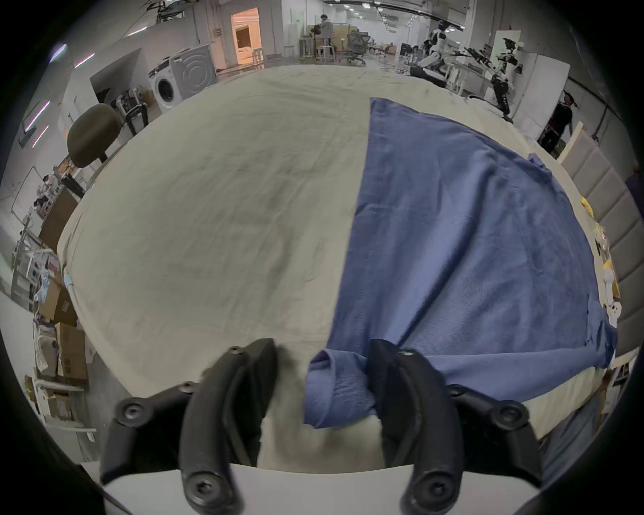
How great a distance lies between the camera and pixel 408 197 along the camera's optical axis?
0.164 m

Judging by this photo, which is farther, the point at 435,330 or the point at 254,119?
the point at 254,119

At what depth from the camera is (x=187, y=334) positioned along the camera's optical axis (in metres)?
0.110

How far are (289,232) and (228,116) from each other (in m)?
0.315

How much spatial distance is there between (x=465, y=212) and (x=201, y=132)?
42.3 cm

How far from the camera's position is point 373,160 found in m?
0.188

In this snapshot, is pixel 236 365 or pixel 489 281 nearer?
pixel 236 365

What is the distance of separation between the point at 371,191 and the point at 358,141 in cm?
9.4

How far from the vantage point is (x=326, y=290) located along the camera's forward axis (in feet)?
0.417

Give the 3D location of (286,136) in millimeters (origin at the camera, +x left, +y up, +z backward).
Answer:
(47, 159, -214)

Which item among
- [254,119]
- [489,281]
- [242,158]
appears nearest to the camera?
[489,281]

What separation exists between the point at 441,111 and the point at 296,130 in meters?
0.373

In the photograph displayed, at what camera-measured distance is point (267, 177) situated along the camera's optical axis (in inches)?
6.92

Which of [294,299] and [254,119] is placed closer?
[294,299]

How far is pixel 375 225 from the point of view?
0.151 m

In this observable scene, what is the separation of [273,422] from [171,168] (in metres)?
0.329

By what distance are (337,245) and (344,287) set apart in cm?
3.3

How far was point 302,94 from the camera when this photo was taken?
0.306 metres

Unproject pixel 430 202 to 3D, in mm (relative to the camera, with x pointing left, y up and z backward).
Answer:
(-106, 55, -163)

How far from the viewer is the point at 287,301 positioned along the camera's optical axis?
0.124m

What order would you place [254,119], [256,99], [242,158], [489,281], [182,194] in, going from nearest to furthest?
[489,281], [182,194], [242,158], [254,119], [256,99]

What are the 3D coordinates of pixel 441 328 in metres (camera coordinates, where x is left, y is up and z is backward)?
(-0.102, -0.059, -0.135)

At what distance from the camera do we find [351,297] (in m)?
0.127
